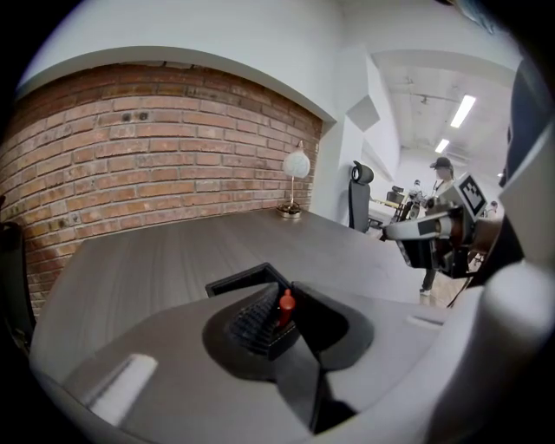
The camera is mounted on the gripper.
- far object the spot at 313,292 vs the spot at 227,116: The spot at 227,116.
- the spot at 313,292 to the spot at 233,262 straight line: 0.299 m.
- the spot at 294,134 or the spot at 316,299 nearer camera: The spot at 316,299.
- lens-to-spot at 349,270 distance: 0.347 m.
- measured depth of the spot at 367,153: 1.385 m.
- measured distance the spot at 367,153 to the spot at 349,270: 1.714 m.
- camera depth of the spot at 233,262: 0.333 m.
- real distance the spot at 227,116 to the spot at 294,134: 0.430 m.
